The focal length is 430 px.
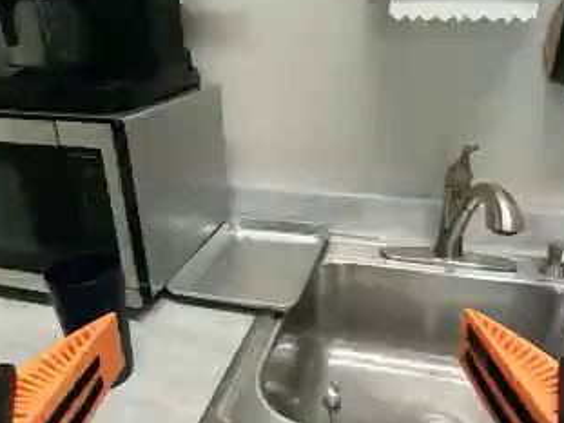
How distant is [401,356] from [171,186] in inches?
22.21

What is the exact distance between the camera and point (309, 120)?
0.94m

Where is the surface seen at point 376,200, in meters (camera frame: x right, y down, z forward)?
(0.206, -0.022, 0.945)

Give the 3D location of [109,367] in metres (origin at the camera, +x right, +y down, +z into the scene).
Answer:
(-0.069, 0.063, 0.173)

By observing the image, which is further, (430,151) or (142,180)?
(430,151)

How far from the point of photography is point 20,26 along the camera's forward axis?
667mm

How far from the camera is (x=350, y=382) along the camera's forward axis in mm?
837

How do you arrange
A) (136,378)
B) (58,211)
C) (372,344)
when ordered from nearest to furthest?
1. (136,378)
2. (58,211)
3. (372,344)

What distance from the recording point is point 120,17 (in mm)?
671

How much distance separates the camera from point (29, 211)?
25.90 inches

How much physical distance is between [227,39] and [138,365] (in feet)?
2.16

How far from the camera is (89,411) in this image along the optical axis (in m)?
0.15

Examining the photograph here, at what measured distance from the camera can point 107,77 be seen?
0.68 meters

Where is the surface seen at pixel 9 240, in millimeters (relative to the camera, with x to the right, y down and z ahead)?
(-435, 48, 696)

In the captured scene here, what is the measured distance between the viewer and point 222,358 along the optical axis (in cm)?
61.7

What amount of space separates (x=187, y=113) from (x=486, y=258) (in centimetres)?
63.7

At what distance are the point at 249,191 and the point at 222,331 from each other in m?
0.41

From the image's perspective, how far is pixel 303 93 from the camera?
36.13 inches

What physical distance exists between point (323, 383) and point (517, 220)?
468mm

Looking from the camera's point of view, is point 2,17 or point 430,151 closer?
point 2,17

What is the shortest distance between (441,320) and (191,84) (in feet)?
2.19

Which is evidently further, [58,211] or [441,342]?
[441,342]

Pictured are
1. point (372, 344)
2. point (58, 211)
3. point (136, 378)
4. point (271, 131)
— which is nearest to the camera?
point (136, 378)
